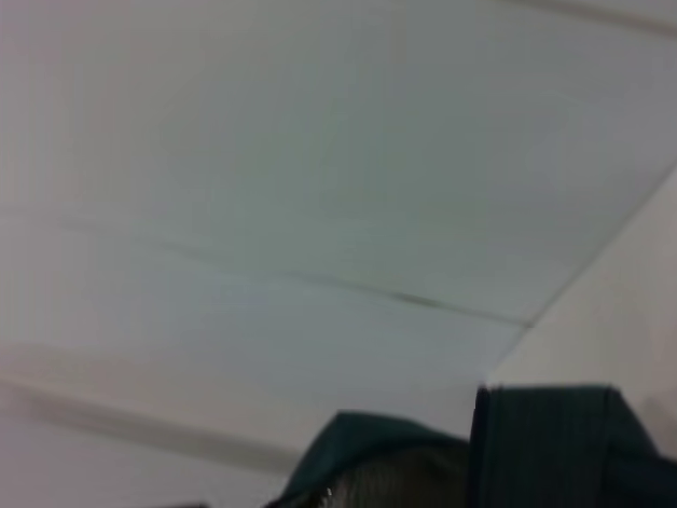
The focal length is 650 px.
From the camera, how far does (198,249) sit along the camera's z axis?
0.695m

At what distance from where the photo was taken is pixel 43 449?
51.36 inches

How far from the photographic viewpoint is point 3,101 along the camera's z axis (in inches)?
21.77

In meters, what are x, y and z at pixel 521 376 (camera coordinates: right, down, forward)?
(0.199, 0.134, 0.713)

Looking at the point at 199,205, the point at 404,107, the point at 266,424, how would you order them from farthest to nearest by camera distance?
the point at 266,424 > the point at 199,205 > the point at 404,107

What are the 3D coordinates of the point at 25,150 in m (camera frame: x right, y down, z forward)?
(-0.286, -0.095, 0.605)

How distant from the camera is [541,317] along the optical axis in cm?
67.9

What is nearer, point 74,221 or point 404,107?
point 404,107

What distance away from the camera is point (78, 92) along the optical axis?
527mm

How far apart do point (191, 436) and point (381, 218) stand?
0.904 m

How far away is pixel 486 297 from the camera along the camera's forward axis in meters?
0.670

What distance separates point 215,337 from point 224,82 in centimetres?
45.4

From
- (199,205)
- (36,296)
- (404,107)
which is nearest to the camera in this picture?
(404,107)

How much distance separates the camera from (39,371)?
1.121 metres

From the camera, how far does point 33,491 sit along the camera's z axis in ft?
4.234

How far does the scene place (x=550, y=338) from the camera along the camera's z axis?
0.664 meters

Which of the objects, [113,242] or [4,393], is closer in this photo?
[113,242]

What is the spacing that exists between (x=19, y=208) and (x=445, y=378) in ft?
1.742

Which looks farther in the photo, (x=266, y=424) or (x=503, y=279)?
(x=266, y=424)

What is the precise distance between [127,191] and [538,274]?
1.315 ft

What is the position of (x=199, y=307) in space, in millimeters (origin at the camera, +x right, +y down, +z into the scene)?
(-171, 67, 807)

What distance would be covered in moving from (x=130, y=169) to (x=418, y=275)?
0.964 ft

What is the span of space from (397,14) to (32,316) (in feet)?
2.378
